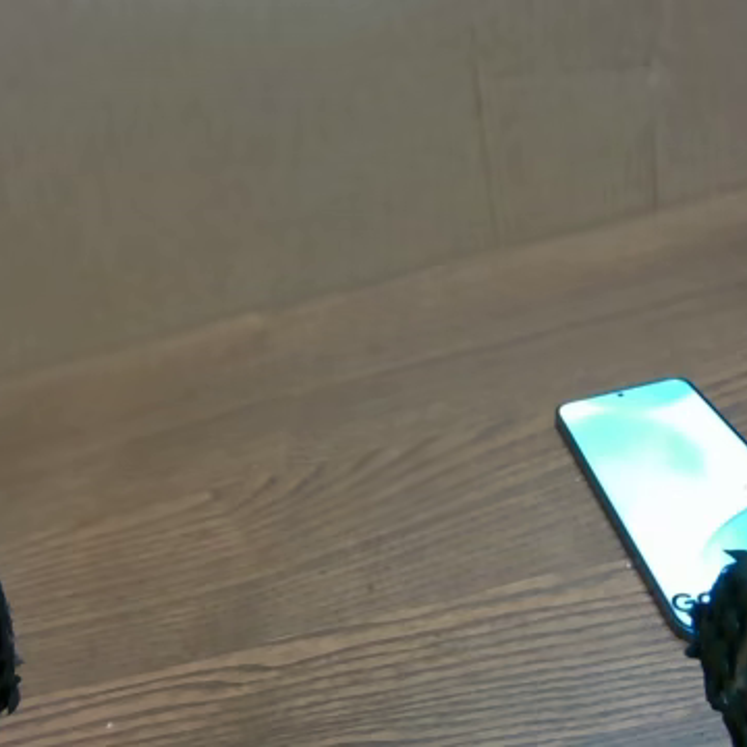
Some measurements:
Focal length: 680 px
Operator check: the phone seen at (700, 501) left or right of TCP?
From the hand's current position, the phone seen at (700, 501) is to the right.
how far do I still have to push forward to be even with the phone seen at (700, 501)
Along the tool axis, the phone seen at (700, 501) sits beyond the tool tip by 17.2 cm.
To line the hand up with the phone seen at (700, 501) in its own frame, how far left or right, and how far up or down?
Aligning the claw with the phone seen at (700, 501) in gripper coordinates takes 16.0 cm to the right and 10.9 cm down.
